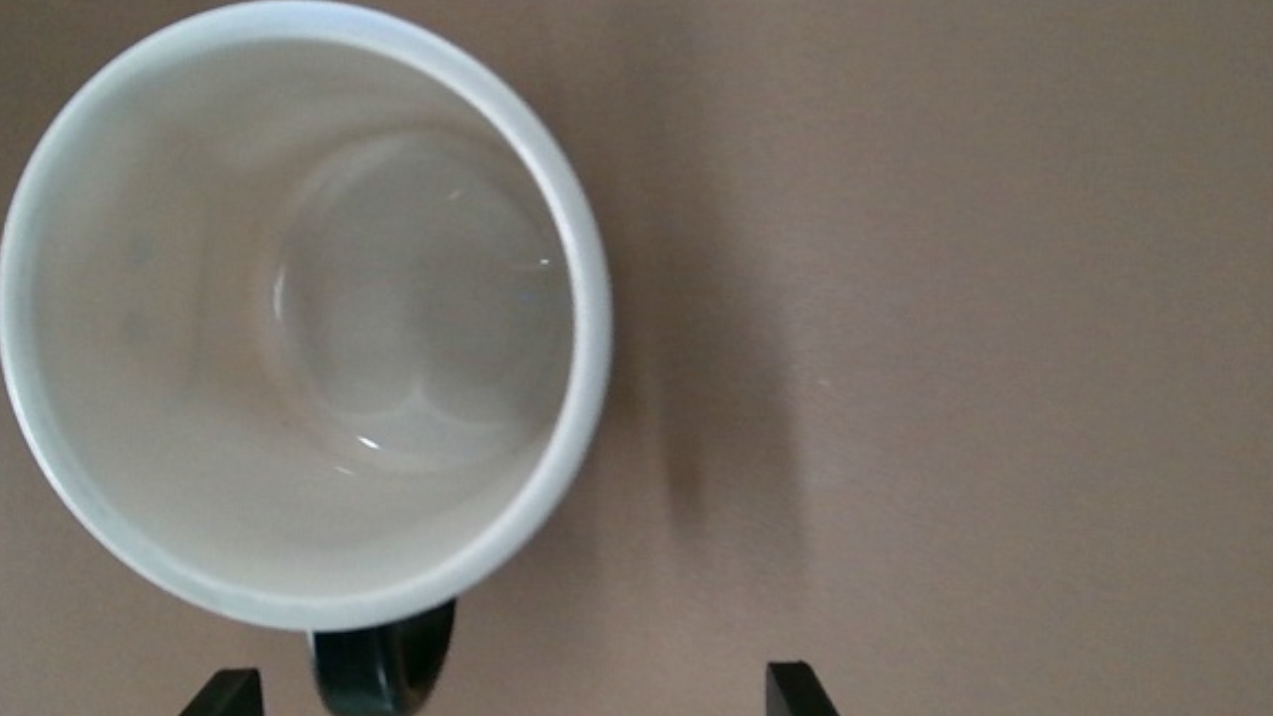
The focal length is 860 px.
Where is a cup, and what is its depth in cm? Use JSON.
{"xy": [307, 309], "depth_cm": 21.7}
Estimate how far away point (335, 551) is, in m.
0.149
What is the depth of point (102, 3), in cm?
21.2
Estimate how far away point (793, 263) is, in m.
0.209
